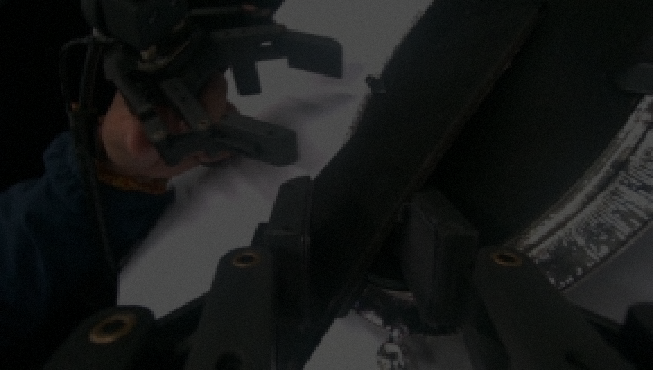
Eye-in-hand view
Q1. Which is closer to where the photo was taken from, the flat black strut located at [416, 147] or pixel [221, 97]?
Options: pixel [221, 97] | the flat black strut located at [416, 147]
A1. the flat black strut located at [416, 147]

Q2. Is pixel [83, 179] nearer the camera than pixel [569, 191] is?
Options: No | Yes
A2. No

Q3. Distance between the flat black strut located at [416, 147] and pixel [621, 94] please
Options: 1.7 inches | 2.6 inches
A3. 1.7 inches

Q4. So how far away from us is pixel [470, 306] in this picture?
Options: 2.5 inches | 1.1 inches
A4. 2.5 inches

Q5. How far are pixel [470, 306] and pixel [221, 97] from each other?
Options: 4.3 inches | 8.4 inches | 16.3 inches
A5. 8.4 inches

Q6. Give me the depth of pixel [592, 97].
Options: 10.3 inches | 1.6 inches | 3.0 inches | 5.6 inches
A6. 3.0 inches

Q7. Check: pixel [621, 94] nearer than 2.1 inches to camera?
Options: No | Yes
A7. No

